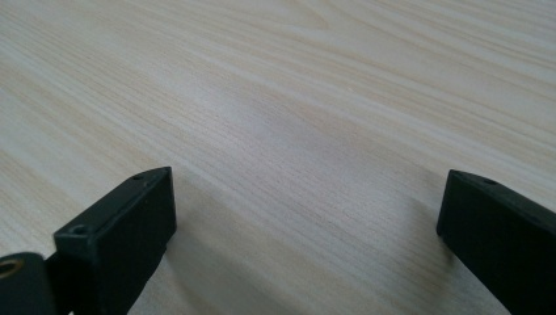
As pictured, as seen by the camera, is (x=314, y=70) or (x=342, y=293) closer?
(x=342, y=293)

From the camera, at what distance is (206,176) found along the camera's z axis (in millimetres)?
108

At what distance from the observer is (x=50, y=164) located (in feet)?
0.365

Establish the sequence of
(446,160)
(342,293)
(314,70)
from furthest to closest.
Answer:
(314,70), (446,160), (342,293)

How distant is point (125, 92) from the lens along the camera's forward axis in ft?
0.418

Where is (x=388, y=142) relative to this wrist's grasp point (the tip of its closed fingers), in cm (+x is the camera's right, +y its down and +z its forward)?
(3.6, -1.3, 0.2)

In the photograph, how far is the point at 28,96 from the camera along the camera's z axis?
12.7cm

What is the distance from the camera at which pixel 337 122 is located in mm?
119

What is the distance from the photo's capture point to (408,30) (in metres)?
0.145

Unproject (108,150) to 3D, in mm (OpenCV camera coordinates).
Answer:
(-68, -3, 114)

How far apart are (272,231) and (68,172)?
0.269 ft

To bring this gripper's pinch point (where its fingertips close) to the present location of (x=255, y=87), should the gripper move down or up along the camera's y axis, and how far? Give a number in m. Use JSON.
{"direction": "up", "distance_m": 0.038}

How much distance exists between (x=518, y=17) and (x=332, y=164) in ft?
0.445

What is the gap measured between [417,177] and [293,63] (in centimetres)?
7.4

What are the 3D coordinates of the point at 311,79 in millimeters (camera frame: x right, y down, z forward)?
(15, -36, 130)

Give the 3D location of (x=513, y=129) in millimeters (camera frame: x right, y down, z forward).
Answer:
(98, -12, 117)

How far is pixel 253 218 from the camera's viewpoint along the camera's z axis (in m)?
0.101

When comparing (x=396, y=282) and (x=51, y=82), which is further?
(x=51, y=82)

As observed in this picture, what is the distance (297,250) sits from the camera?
0.096 m

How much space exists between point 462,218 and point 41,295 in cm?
8.9

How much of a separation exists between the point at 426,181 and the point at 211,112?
0.090 m

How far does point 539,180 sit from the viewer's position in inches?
4.20

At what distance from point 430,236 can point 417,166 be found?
0.089ft

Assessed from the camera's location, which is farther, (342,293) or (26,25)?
(26,25)

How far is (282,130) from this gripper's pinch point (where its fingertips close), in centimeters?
1.9

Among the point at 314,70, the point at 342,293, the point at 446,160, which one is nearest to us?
the point at 342,293

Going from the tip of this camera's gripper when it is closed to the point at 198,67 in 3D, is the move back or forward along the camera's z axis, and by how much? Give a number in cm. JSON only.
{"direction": "forward", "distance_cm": 2.2}
